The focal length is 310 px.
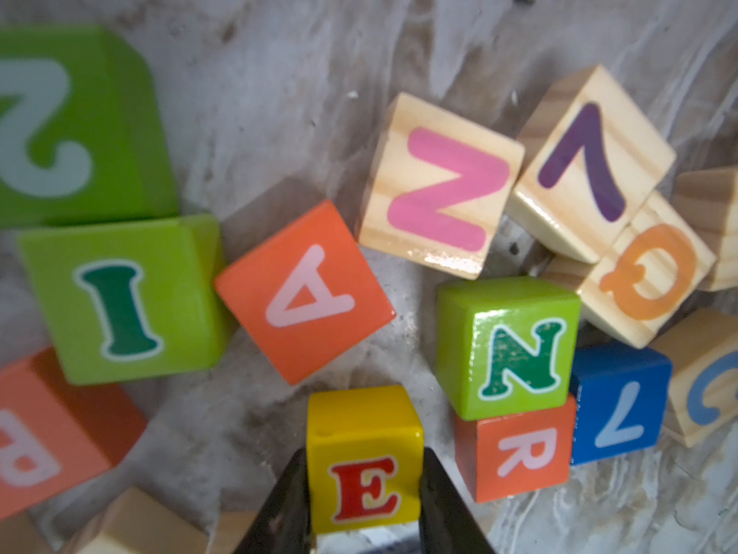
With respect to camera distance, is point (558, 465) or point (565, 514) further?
point (565, 514)

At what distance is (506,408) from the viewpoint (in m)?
0.077

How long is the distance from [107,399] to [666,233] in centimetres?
14.4

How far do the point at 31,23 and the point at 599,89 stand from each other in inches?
4.52

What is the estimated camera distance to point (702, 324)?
0.099 meters

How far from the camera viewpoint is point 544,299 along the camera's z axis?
7.2 cm

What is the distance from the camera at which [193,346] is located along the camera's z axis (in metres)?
0.063

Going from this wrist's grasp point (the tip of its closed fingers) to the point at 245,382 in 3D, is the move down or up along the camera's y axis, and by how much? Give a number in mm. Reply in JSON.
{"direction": "up", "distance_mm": 26}

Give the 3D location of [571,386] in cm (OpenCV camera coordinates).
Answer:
(5.9, 3.0, 8.9)

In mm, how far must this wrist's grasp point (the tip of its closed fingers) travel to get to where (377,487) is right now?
18

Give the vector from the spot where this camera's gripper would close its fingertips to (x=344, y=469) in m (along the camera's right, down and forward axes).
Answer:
(-0.006, -0.010, -0.019)

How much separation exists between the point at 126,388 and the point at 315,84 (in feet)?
0.283

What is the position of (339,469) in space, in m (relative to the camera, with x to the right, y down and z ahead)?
(-0.007, 0.044, 0.074)

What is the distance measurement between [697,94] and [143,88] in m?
0.136

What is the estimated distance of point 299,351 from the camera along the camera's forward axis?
0.231ft

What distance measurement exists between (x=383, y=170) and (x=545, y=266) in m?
0.058

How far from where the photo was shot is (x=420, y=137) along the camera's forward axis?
64mm

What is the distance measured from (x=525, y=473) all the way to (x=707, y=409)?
63 mm

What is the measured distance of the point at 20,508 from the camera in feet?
0.227

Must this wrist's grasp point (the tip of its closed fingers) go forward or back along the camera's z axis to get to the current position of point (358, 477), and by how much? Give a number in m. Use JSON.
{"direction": "back", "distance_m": 0.018}

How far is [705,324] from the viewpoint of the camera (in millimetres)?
98

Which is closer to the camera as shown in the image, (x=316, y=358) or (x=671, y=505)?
(x=316, y=358)

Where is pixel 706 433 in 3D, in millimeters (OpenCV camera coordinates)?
(109, 47, 99)

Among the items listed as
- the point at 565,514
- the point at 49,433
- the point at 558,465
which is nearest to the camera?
the point at 49,433

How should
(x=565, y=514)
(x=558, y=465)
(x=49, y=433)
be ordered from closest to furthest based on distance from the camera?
1. (x=49, y=433)
2. (x=558, y=465)
3. (x=565, y=514)

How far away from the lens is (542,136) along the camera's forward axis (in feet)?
0.232

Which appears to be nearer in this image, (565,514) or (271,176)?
(271,176)
